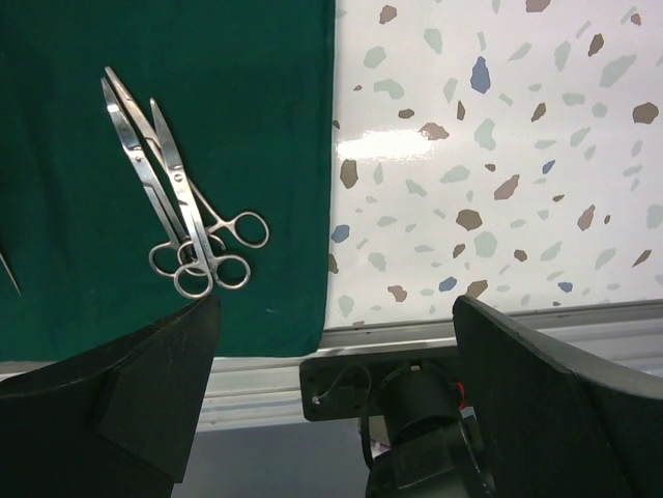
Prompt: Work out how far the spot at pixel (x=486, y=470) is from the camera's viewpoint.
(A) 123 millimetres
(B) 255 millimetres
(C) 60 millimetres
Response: B

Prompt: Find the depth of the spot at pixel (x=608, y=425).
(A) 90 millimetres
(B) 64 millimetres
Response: B

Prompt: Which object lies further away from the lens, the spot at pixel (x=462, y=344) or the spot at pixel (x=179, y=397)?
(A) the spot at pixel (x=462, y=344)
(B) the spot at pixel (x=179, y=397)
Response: A

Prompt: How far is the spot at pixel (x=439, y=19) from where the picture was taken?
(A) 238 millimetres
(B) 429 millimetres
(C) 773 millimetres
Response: A

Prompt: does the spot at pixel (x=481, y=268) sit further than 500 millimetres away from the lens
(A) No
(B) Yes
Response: A

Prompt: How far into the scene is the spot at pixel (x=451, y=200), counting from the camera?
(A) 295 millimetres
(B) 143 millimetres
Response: A

